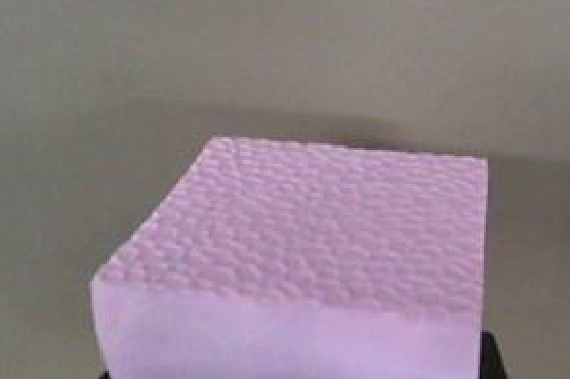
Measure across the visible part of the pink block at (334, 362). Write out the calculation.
Actual span ≈ 5.7 cm
Edge pixels: (102, 353), (477, 368)
Span in pixels = √((477 − 102)² + (368 − 353)²) = 375 px
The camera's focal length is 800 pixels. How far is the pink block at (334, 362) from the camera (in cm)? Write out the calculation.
Distance from the camera = focal length × actual span ÷ span in pixels = 800 × 5.7 ÷ 375 = 12.2 cm
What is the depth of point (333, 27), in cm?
21.0
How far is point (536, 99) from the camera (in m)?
0.210
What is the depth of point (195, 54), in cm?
21.5
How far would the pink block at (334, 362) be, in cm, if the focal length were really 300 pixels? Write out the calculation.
Distance from the camera = focal length × actual span ÷ span in pixels = 300 × 5.7 ÷ 375 = 4.6 cm
